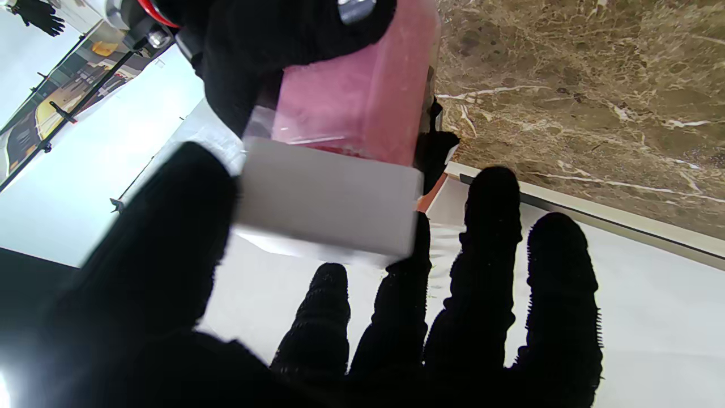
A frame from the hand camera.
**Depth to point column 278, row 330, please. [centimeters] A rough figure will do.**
73

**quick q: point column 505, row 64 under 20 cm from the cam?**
No

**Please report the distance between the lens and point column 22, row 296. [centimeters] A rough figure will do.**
255

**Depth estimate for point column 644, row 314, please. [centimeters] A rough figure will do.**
45

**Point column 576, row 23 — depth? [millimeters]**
257

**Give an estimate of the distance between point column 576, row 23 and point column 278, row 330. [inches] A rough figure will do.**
30

